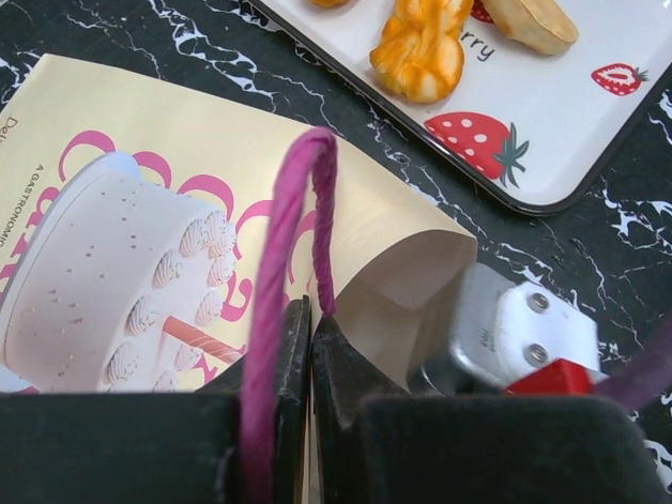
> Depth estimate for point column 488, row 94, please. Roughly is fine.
381 millimetres
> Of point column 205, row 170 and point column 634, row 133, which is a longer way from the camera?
point column 634, row 133
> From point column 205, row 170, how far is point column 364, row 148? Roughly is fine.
201 millimetres
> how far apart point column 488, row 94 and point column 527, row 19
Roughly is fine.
59 millimetres
